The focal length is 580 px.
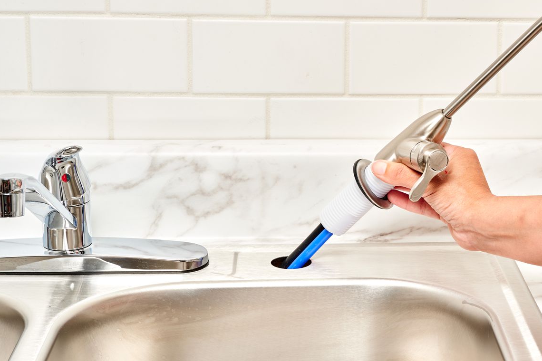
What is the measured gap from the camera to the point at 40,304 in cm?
57

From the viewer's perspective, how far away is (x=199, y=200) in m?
0.73

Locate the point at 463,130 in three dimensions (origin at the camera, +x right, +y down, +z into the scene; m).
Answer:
(0.26, -0.07, 0.76)

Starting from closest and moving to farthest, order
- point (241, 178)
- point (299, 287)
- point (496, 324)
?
point (496, 324)
point (299, 287)
point (241, 178)

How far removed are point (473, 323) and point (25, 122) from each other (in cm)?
59

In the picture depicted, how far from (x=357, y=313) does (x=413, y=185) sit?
6.0 inches

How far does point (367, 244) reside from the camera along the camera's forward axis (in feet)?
2.33

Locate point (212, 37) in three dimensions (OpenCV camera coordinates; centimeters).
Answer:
(-7, -18, 74)

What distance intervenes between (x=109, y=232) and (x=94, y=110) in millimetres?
158

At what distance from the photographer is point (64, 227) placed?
63cm

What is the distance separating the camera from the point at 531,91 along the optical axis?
75 centimetres

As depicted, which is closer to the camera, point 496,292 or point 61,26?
point 496,292

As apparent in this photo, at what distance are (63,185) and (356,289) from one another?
0.32 metres

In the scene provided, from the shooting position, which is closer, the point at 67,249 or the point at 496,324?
the point at 496,324

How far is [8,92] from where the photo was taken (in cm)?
75

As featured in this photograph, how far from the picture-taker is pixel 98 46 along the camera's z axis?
0.74 metres

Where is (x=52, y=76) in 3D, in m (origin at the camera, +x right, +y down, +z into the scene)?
(-0.28, -0.13, 0.75)

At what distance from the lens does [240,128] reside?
0.76 metres

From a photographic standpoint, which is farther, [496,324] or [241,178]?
[241,178]

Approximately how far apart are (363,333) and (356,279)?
0.06 meters

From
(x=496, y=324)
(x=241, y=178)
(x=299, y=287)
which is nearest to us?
(x=496, y=324)

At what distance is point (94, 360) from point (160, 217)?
21cm

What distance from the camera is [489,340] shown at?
1.67 ft
